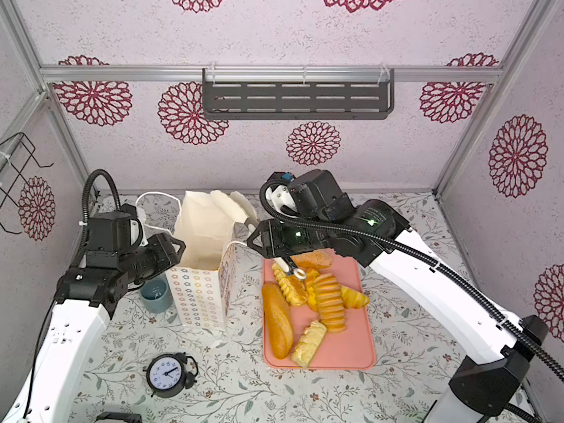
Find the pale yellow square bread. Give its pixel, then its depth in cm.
(306, 348), 84.1 cm
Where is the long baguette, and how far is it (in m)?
(279, 314), 0.898 m
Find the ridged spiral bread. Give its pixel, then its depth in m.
(332, 315), 0.909 m
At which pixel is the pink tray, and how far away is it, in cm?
(351, 348), 89.3 cm
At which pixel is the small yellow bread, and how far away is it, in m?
(351, 299), 0.918 m
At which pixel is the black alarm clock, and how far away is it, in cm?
(169, 375), 83.2 cm
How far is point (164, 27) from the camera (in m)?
0.88
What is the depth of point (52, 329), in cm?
47.3
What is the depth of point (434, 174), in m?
1.25
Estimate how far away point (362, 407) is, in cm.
81.7
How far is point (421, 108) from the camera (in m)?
1.05
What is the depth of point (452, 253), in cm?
108.5
